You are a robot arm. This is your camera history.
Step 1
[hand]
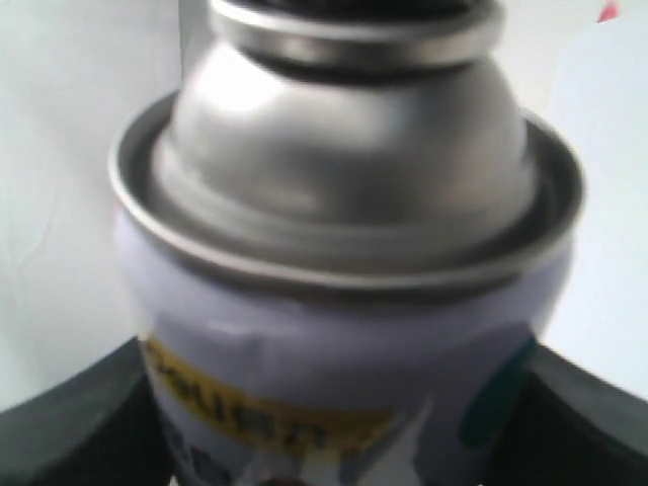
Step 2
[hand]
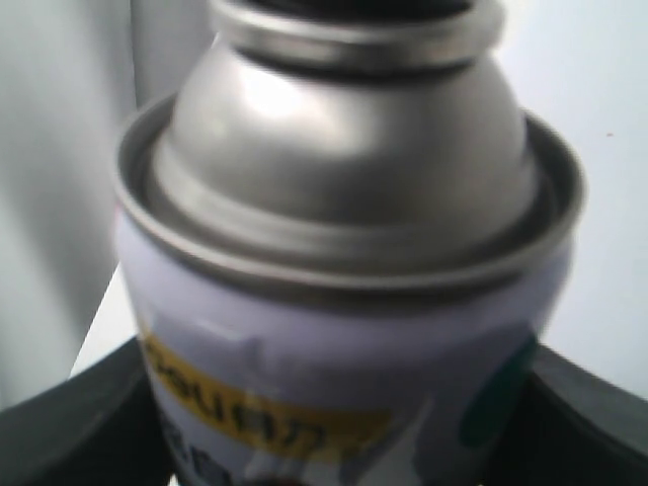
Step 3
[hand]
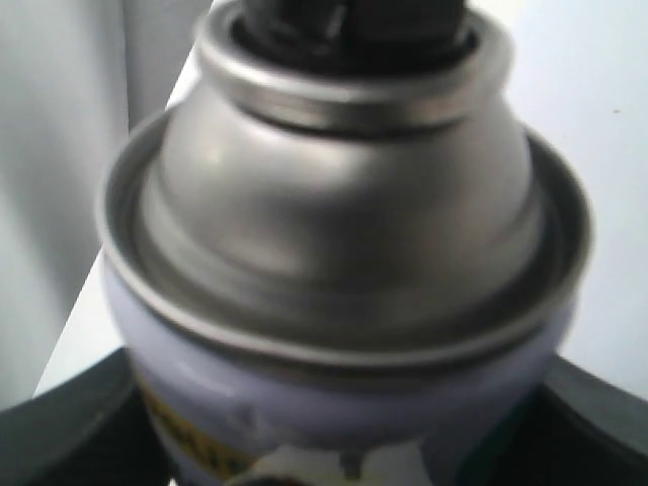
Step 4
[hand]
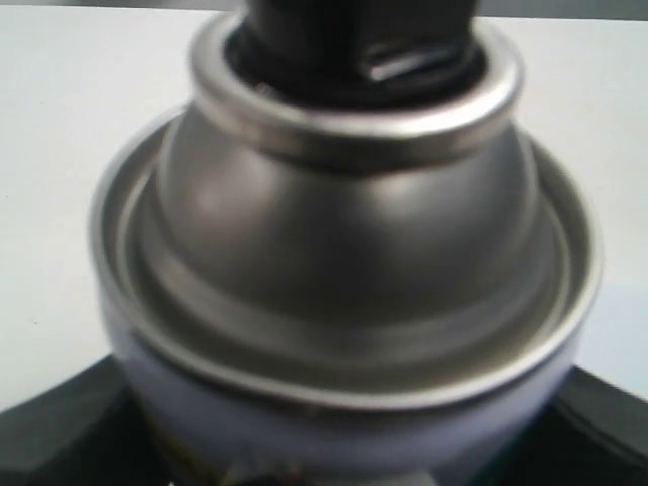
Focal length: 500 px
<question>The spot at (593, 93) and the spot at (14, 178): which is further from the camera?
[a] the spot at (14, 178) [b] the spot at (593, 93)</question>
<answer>[b] the spot at (593, 93)</answer>
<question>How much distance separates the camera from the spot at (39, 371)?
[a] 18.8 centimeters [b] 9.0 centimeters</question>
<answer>[a] 18.8 centimeters</answer>
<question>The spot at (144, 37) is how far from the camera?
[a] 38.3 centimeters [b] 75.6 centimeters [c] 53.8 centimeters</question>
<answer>[a] 38.3 centimeters</answer>
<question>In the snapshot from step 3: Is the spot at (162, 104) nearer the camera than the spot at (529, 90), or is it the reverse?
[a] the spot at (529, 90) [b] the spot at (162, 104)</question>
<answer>[a] the spot at (529, 90)</answer>
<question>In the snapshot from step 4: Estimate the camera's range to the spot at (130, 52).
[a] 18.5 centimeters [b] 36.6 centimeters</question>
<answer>[b] 36.6 centimeters</answer>
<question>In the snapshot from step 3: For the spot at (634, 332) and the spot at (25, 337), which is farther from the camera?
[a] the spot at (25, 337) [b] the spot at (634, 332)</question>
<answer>[a] the spot at (25, 337)</answer>
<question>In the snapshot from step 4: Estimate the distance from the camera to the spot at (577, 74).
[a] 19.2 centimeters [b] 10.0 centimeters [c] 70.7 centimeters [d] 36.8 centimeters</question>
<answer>[d] 36.8 centimeters</answer>
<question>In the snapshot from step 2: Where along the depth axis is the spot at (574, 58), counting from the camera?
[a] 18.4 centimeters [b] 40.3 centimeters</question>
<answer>[a] 18.4 centimeters</answer>
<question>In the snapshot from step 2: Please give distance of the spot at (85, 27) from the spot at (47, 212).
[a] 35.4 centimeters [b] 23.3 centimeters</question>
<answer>[b] 23.3 centimeters</answer>
